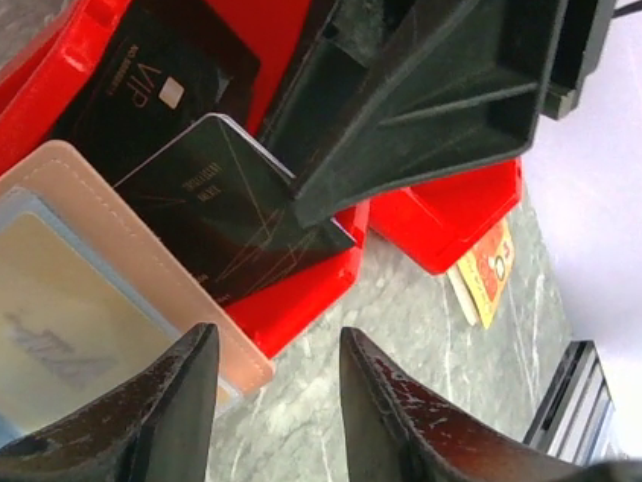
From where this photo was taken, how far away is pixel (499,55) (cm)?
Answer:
17.3 cm
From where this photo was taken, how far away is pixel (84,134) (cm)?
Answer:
21.0 cm
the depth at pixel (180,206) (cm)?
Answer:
18.5 cm
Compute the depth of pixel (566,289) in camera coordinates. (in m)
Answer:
0.673 m
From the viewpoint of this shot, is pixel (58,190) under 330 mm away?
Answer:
yes
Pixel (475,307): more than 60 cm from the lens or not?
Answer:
no
